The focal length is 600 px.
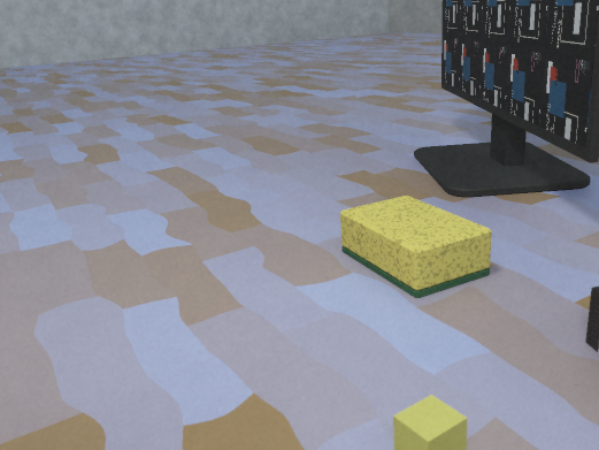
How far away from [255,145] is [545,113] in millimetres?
521

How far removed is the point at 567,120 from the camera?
53.6 centimetres

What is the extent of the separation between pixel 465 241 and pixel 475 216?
16.3cm

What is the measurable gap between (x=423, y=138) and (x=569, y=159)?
0.800ft

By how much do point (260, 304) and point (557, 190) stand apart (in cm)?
39.4

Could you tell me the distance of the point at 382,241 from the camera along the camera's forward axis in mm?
473

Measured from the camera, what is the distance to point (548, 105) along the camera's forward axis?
572 millimetres

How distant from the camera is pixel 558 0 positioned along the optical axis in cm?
53.6

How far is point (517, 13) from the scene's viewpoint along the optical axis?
0.632m

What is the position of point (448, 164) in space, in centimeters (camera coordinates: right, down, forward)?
(19.4, -7.9, 76.5)

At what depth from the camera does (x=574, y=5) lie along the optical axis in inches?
19.95

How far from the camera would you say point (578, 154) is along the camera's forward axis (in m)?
0.519

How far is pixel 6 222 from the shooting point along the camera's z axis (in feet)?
2.285

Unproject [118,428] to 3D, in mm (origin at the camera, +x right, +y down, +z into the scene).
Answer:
(-99, 112, 333)

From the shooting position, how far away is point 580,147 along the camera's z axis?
0.516m

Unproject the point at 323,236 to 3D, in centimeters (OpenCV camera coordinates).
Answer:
(2.4, 1.1, 58.3)
